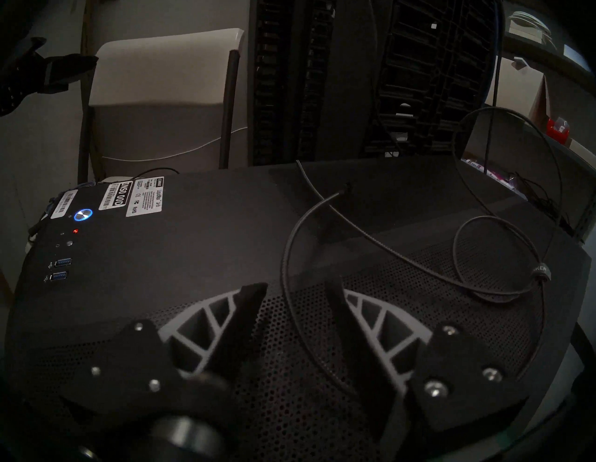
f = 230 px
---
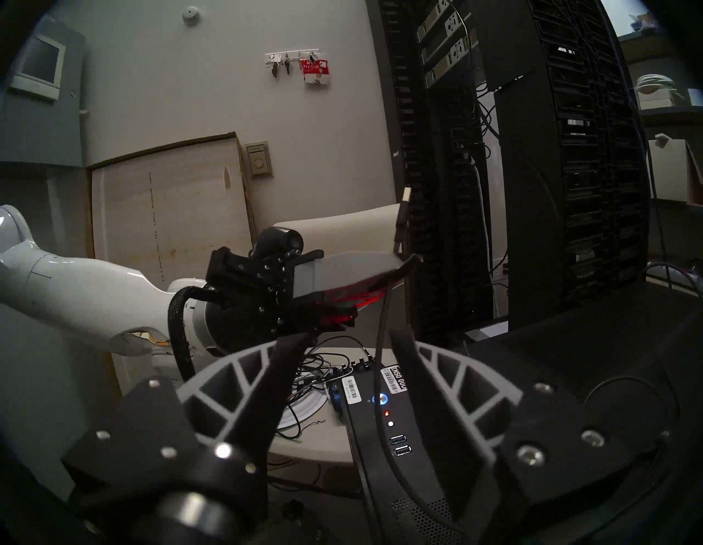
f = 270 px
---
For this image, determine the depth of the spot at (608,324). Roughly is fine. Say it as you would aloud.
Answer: thirty-three centimetres
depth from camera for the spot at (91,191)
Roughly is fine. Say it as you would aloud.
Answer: eighty-four centimetres
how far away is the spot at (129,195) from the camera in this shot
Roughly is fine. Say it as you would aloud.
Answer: eighty-six centimetres
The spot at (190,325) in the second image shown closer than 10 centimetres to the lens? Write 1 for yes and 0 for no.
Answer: 0
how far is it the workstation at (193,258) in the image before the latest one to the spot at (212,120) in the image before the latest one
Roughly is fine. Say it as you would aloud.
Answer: ninety-four centimetres
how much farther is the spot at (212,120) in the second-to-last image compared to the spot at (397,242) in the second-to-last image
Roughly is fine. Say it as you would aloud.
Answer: seventy-three centimetres
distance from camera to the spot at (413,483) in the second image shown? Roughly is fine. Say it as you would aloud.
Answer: nineteen centimetres
